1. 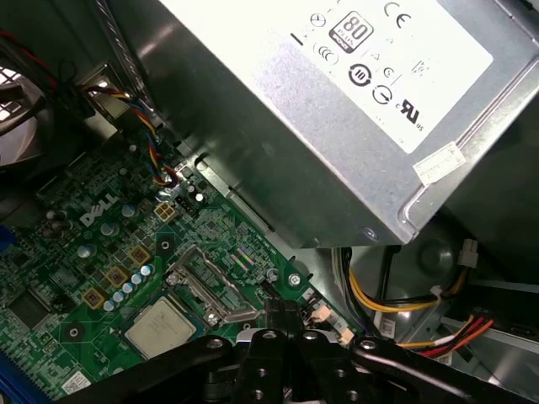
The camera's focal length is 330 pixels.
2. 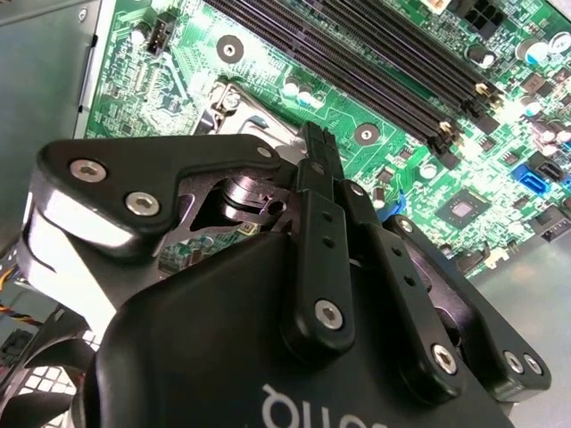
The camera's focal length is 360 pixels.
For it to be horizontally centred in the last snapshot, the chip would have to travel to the left.
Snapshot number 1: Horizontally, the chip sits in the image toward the left.
